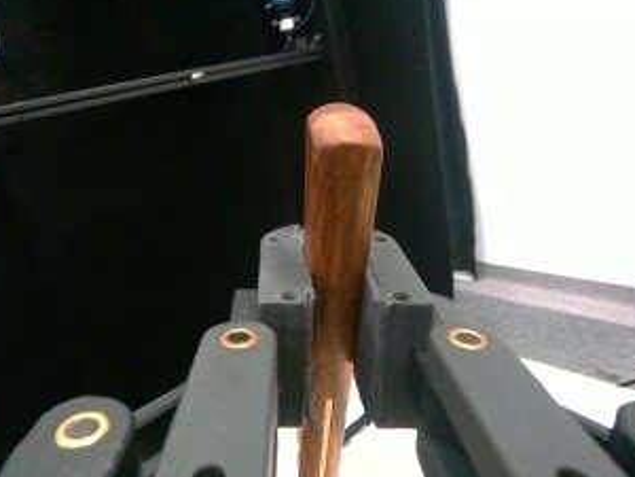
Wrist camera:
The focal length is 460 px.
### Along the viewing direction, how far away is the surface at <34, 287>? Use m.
1.083 meters

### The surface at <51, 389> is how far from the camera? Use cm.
113.1 centimeters

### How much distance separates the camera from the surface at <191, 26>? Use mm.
1292 millimeters

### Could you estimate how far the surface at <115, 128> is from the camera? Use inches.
46.2 inches

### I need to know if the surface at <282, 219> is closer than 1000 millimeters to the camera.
no

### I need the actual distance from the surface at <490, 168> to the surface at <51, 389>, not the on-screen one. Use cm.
170.5 centimeters

